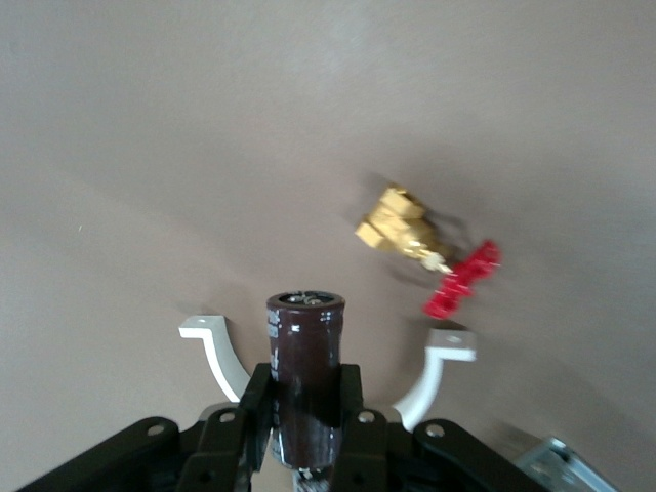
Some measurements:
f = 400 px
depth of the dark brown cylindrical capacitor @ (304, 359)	14 cm
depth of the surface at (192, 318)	29 cm
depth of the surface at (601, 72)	19 cm
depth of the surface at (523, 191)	22 cm
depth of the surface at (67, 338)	35 cm
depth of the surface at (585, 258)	22 cm
